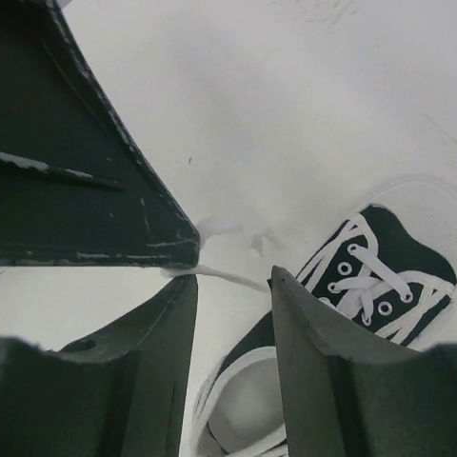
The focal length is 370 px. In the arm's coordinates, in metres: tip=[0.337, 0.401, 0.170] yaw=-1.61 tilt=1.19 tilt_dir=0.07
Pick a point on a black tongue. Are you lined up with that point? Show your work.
Black tongue: at (402, 252)
Going straight down, the gripper lands at: (289, 310)
Gap right in the picture ≈ 0.081 m
Gap up in the picture ≈ 0.031 m
Picture right, in the arm's axes = (cos(yaw), sin(yaw)) = (cos(-1.61), sin(-1.61)) = (-0.039, -0.999)
Picture up, in the arm's axes = (-sin(yaw), cos(yaw)) = (0.999, -0.039)
Move = gap right · picture right + gap up · picture up = 0.081 · (-0.039, -0.999) + 0.031 · (0.999, -0.039) = (0.028, -0.082) m
Target = tip + move = (0.337, 0.401) + (0.028, -0.082) = (0.365, 0.319) m
Distance to move = √(0.028² + (-0.082)²) = 0.087 m
Lined up (within 0.02 m)? 0.087 ≥ 0.02, so no
